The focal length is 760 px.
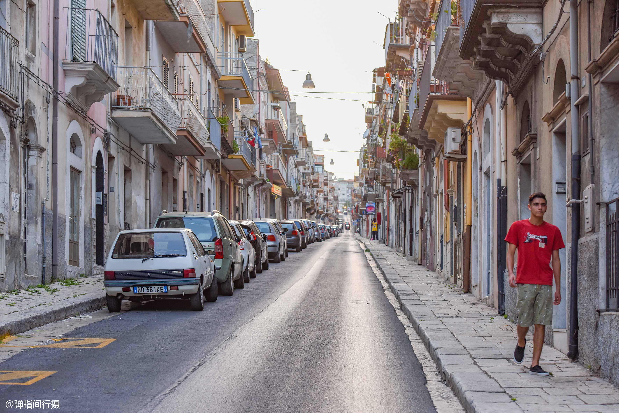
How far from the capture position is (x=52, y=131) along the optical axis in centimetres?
1582

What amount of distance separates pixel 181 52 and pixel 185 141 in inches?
183

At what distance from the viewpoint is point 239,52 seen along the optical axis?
1634 inches

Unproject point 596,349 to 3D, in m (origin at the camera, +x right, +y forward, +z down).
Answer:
(2.71, 7.16, 1.35)

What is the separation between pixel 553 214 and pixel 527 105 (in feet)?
8.41

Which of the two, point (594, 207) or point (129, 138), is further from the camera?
point (129, 138)

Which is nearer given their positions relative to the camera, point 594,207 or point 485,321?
point 594,207

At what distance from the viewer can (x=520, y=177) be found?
1114 centimetres

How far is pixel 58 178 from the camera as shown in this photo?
16.0 m

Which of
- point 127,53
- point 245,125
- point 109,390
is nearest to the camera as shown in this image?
point 109,390

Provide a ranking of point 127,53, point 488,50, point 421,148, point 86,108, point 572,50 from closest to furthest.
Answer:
point 572,50 < point 488,50 < point 86,108 < point 127,53 < point 421,148

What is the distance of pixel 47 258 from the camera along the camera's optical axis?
602 inches

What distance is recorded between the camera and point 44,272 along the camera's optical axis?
15.0m

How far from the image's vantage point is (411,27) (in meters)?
31.9

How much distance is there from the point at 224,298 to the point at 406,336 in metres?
5.96

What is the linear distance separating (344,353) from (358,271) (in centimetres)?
1583

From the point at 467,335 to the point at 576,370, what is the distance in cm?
240

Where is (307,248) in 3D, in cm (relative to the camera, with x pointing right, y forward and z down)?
(-13, 4381, 242)

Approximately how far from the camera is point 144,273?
12.6 m

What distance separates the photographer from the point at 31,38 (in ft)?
48.6

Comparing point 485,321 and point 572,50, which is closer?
point 572,50

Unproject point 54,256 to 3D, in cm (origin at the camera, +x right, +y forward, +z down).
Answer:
(-526, 1567, 104)

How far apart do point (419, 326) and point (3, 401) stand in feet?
19.9
